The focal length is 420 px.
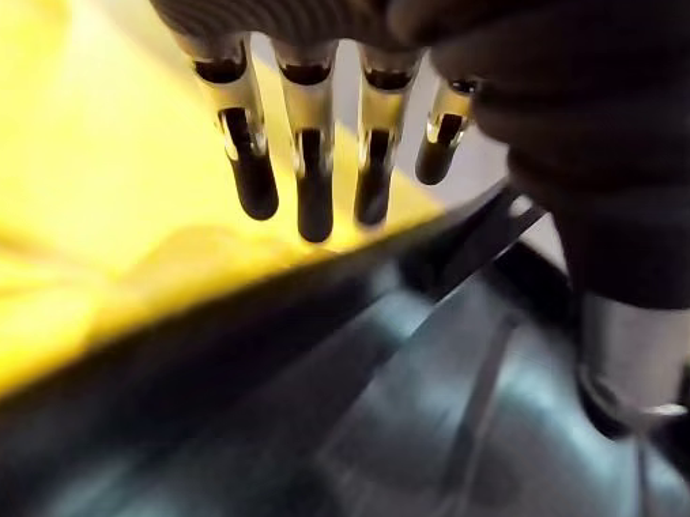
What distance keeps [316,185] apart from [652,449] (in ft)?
0.633

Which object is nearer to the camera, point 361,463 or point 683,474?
point 361,463

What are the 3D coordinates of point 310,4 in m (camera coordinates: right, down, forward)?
(-0.005, -0.040, 0.067)

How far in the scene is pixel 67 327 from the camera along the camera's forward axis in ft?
0.325

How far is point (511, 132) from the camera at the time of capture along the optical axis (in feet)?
0.202

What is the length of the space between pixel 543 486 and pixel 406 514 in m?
0.061

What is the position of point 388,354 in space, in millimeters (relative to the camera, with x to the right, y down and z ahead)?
(11, 25, 112)

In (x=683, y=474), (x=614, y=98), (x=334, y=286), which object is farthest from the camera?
(x=683, y=474)

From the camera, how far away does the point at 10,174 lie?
11.8 cm

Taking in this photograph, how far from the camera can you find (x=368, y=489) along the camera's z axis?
0.088 meters

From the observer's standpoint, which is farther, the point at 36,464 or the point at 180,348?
the point at 180,348

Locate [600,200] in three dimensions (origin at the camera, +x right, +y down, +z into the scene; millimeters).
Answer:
(32, -7, 53)

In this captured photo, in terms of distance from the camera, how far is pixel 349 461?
90mm

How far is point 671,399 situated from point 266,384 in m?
0.076

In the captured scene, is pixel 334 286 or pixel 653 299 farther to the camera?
pixel 334 286

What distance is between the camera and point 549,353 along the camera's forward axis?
19.0 cm

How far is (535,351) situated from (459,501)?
0.104 m

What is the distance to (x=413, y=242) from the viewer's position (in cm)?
14.1

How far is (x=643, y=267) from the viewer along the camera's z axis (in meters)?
0.056

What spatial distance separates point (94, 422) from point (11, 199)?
0.079 metres

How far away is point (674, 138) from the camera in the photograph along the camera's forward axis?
0.155 feet

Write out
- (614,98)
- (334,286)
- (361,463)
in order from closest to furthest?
(614,98) → (361,463) → (334,286)
